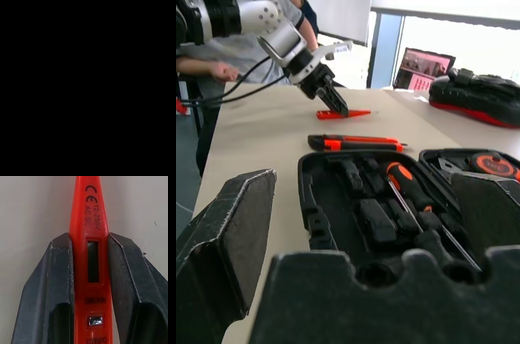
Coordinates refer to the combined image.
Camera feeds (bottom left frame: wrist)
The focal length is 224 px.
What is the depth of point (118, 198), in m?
0.116
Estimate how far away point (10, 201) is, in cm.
10.2
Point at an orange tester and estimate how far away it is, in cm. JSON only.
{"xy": [89, 235], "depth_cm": 8.8}
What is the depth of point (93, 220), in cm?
9.2
